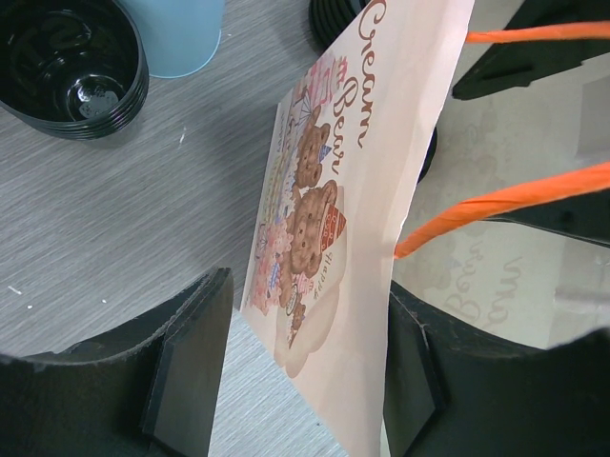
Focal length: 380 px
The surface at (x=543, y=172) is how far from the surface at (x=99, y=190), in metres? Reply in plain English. The distance from the surface at (x=99, y=190) to the surface at (x=543, y=172) is 0.336m.
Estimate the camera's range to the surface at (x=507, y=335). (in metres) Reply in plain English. The surface at (x=507, y=335) is at a depth of 0.215m.
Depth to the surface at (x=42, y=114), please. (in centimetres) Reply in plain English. From the lens, the surface at (x=42, y=114) is about 26.2cm away.
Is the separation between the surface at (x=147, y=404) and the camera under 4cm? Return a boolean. False
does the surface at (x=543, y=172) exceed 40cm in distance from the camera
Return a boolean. False
